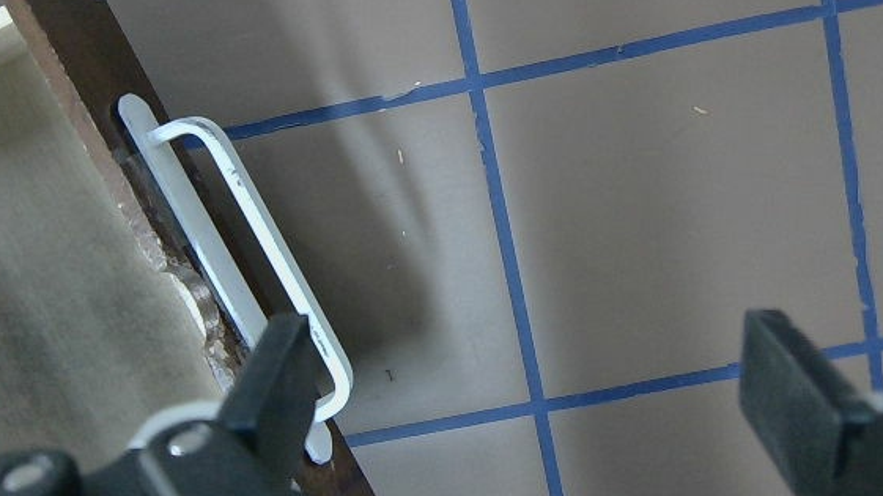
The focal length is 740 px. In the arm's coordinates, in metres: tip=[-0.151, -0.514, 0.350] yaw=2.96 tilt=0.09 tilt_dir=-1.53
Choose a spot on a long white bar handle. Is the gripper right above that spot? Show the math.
Long white bar handle: pixel (151, 136)
Going straight down, the gripper lands at: (512, 148)
Error right in the image ≈ -0.173 m
Error up in the image ≈ 0.025 m
Image right, in the arm's axes = (cos(yaw), sin(yaw)) = (cos(2.96), sin(2.96)) = (-0.984, 0.181)
Image up, in the arm's axes = (-sin(yaw), cos(yaw)) = (-0.181, -0.984)
Move = error right · image right + error up · image up = -0.173 · (-0.984, 0.181) + 0.025 · (-0.181, -0.984) = (0.166, -0.056) m
Target = tip + move = (-0.151, -0.514) + (0.166, -0.056) = (0.015, -0.570) m
Distance to move = √(0.166² + (-0.056)²) = 0.175 m
Lined up (within 0.02 m)? 0.175 ≥ 0.02, so no
